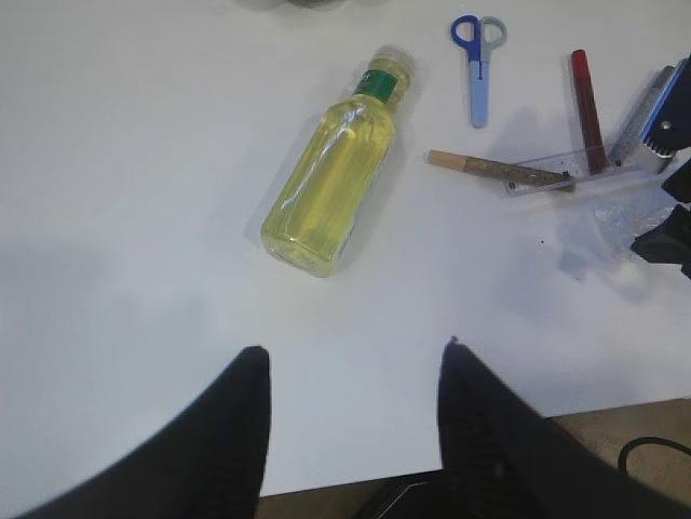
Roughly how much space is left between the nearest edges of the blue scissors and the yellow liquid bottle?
5 centimetres
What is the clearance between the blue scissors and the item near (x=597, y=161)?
6 centimetres
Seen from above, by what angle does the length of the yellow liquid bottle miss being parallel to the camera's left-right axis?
66°
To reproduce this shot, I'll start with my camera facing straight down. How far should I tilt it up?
18°
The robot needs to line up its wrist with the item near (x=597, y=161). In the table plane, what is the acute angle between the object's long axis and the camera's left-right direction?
89°
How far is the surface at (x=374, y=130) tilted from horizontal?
17°
